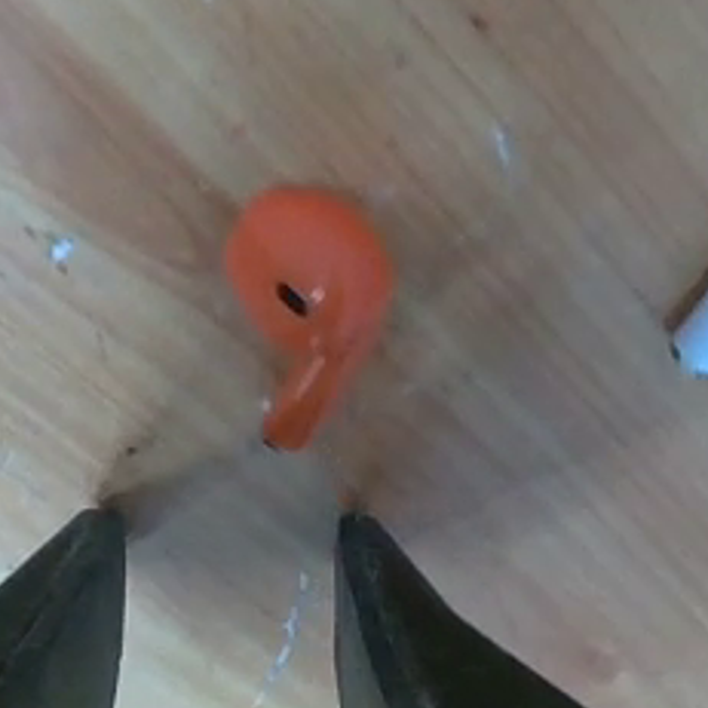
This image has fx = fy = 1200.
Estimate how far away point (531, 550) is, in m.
0.151
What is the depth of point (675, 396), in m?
0.133
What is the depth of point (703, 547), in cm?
14.9
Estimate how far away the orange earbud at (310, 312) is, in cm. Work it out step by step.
Physical size ≈ 1.5 cm
Opposite edges: (254, 326), (394, 293)
Size in the image = √((394 - 254)² + (326 - 293)²) = 144 px
Distance from the camera = focal length × physical size / size in the image = 1200 × 1.5 / 144 = 12.5 cm
